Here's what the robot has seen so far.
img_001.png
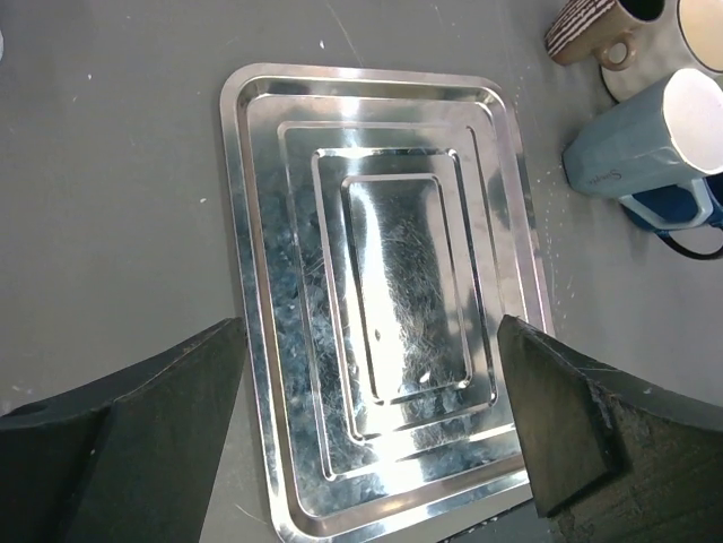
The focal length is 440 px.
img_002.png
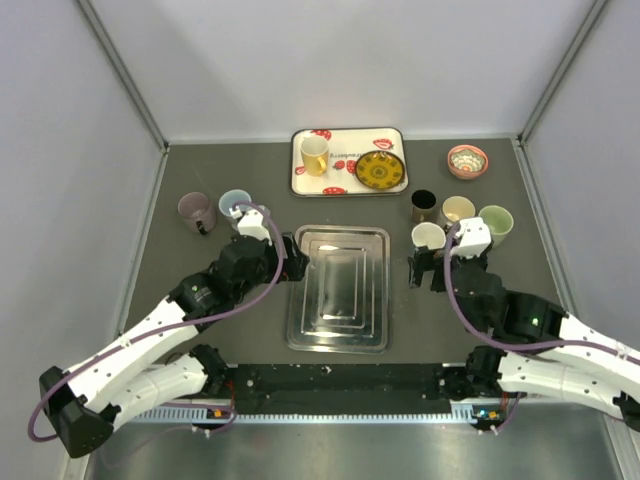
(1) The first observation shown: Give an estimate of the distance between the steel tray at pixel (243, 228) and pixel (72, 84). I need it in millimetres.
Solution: 141 millimeters
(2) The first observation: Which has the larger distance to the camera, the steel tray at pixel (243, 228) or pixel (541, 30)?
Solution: pixel (541, 30)
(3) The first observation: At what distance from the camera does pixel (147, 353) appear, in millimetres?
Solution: 281 millimeters
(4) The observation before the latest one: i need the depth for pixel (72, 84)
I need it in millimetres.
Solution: 283 millimeters
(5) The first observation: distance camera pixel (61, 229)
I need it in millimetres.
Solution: 271 millimeters
